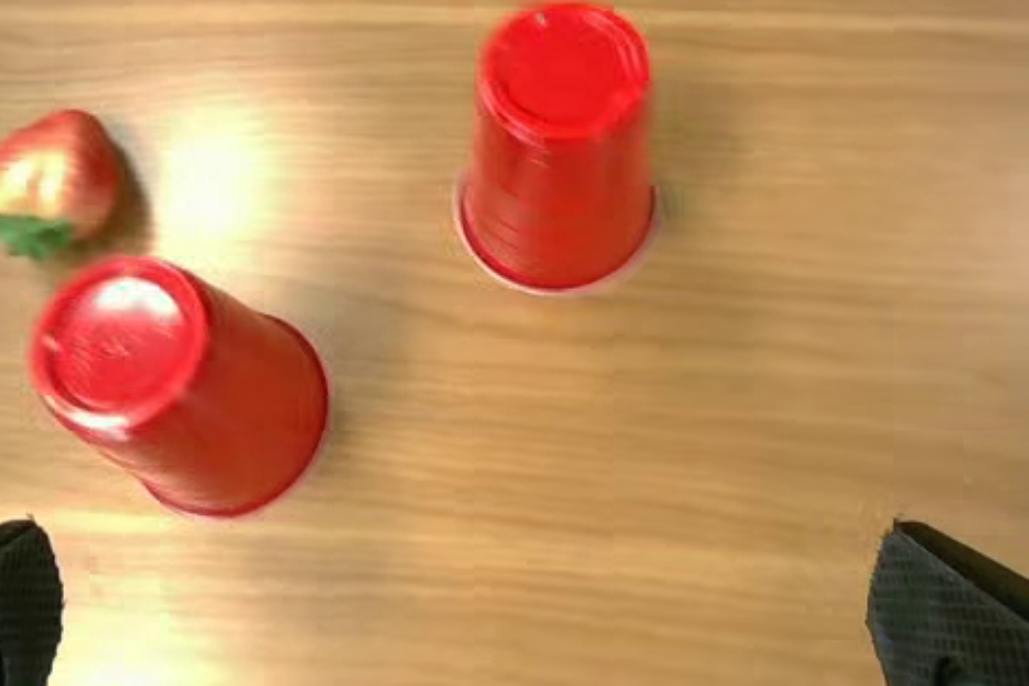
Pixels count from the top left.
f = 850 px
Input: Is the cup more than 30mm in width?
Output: yes
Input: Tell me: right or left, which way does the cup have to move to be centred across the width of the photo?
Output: right
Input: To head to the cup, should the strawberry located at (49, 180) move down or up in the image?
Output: down
